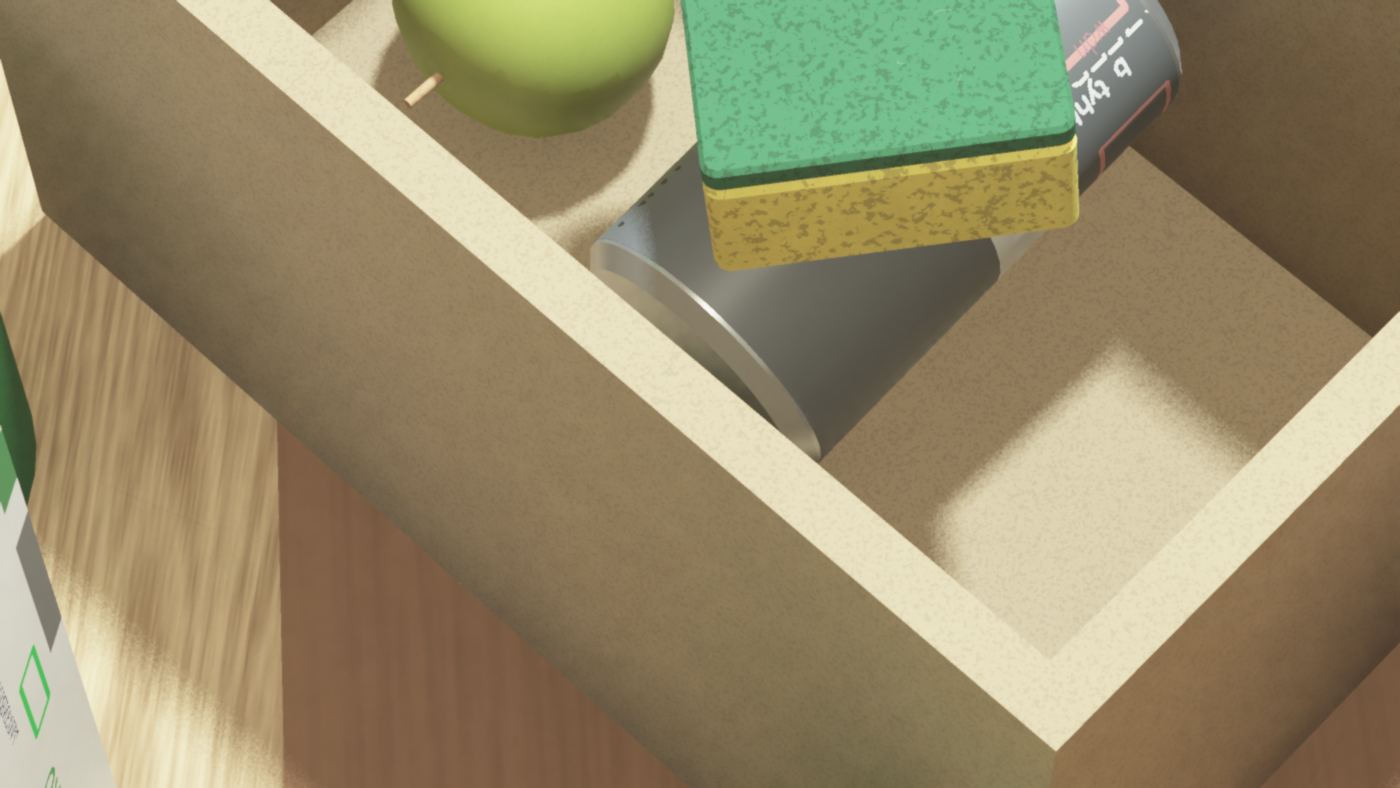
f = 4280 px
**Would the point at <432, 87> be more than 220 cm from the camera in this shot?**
No.

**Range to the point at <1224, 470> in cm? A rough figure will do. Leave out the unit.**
97

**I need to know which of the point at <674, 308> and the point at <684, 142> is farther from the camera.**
point at <684, 142>

